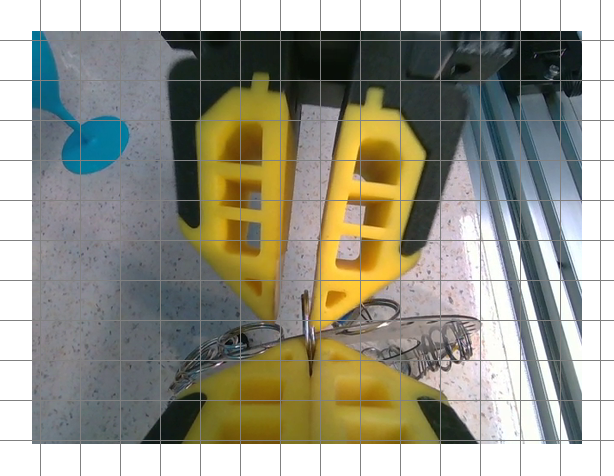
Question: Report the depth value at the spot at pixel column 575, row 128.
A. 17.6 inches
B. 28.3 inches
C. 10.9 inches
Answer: C.

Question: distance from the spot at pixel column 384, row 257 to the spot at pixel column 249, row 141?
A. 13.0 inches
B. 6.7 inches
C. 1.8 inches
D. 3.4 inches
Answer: C.

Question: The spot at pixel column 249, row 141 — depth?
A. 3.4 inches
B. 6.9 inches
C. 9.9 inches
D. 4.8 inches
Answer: A.

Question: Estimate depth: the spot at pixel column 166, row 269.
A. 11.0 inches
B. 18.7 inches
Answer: A.

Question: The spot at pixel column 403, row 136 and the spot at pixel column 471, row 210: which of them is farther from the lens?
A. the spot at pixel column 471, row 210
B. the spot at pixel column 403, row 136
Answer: A.

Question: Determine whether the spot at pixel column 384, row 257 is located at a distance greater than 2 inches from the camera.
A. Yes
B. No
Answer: A.

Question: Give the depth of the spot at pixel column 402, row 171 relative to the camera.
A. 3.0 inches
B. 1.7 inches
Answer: A.

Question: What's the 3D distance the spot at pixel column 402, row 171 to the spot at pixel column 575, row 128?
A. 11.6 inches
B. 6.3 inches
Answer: A.

